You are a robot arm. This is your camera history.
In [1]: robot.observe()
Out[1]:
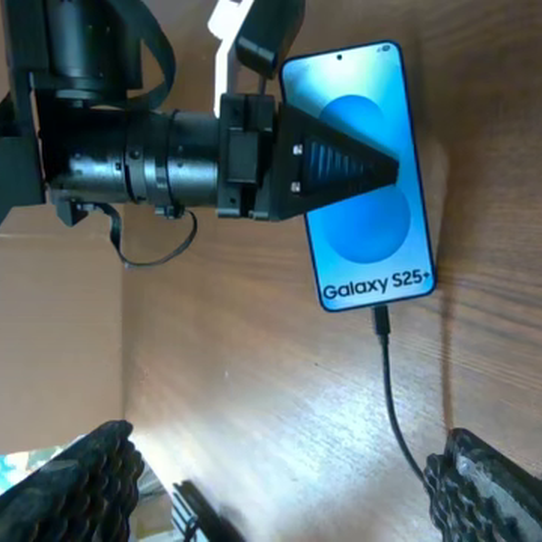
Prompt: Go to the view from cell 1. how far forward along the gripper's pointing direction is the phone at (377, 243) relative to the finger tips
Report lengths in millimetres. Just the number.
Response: 215

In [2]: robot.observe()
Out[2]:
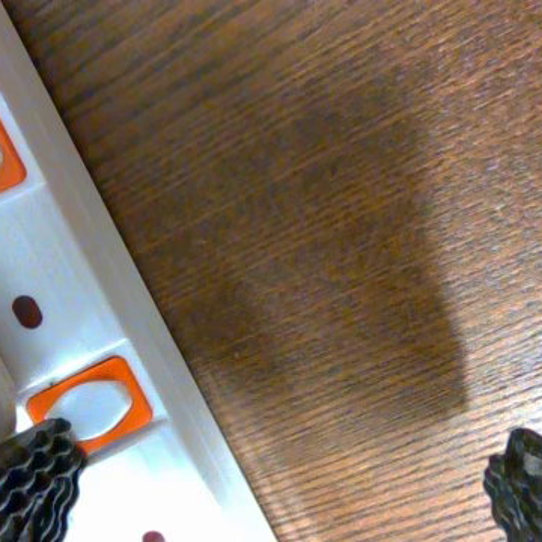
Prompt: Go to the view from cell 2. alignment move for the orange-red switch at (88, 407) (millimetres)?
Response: left 40 / up 5

